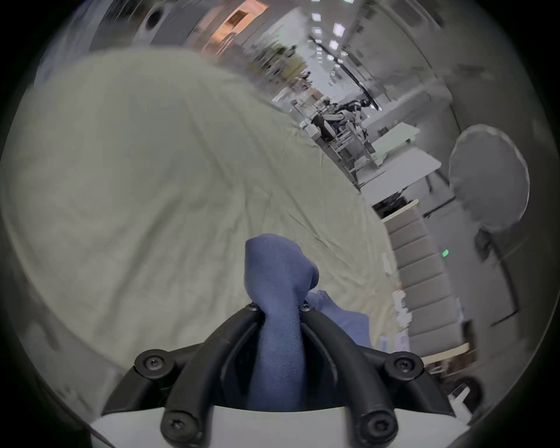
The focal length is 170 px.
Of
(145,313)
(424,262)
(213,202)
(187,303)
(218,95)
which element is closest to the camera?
(145,313)

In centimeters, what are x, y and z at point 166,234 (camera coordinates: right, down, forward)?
(-15.2, 1.4, 19.0)

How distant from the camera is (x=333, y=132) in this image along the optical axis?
3.479 metres

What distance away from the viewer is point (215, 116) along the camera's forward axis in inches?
14.60

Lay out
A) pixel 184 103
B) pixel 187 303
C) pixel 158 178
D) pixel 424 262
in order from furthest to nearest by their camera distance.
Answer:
pixel 424 262, pixel 184 103, pixel 158 178, pixel 187 303

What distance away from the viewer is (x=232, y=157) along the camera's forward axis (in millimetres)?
348

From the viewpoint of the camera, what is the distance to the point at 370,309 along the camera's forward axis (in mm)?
499

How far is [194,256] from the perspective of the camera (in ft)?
0.678

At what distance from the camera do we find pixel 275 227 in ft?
1.133

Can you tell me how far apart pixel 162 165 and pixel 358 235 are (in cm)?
75.4

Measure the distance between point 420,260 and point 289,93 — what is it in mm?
5586

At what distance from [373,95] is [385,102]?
604mm

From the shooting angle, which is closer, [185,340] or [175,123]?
[185,340]

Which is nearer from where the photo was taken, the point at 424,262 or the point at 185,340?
the point at 185,340

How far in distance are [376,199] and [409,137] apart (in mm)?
2010

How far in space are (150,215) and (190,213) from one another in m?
0.061

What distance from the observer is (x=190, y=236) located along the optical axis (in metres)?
0.213

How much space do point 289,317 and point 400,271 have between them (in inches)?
47.97

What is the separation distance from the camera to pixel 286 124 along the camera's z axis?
736 mm

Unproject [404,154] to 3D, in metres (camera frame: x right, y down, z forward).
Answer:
(2.804, -1.577, 2.839)

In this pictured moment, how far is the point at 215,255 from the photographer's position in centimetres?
23.0

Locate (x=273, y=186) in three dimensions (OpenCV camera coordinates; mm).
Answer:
(-17, -96, 410)

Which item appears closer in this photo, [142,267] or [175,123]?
[142,267]
